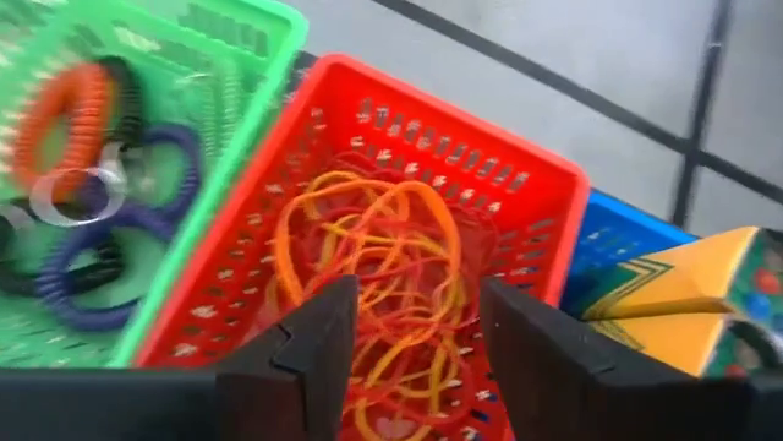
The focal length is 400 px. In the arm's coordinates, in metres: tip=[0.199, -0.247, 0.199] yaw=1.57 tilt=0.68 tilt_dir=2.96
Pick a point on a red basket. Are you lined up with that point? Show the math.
Red basket: at (404, 184)
Going straight down, the gripper lands at: (393, 309)
Gap right in the picture ≈ 0.003 m
Gap up in the picture ≈ 0.053 m
Picture right, in the arm's axes = (cos(yaw), sin(yaw)) = (cos(1.57), sin(1.57)) = (0.001, 1.000)
Picture up, in the arm's axes = (-sin(yaw), cos(yaw)) = (-1.000, 0.001)
Move = gap right * picture right + gap up * picture up = 0.003 * (0.001, 1.000) + 0.053 * (-1.000, 0.001) = (-0.053, 0.003) m
Target = tip + move = (0.199, -0.247) + (-0.053, 0.003) = (0.146, -0.244) m
Length of the move = sqrt((-0.053)^2 + 0.003^2) = 0.053 m
Lined up (within 0.02 m)? 0.053 >= 0.02, so no
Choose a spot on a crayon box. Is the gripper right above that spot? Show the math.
Crayon box: at (685, 294)
Going straight down, the gripper lands at: (393, 309)
Gap right in the picture ≈ 0.073 m
Gap up in the picture ≈ -0.001 m
Picture right, in the arm's axes = (cos(yaw), sin(yaw)) = (cos(1.57), sin(1.57)) = (0.001, 1.000)
Picture up, in the arm's axes = (-sin(yaw), cos(yaw)) = (-1.000, 0.001)
Move = gap right * picture right + gap up * picture up = 0.073 * (0.001, 1.000) + (-0.001) * (-1.000, 0.001) = (0.001, 0.073) m
Target = tip + move = (0.199, -0.247) + (0.001, 0.073) = (0.200, -0.174) m
Length of the move = sqrt(0.001^2 + 0.073^2) = 0.073 m
Lined up (within 0.02 m)? 0.073 >= 0.02, so no
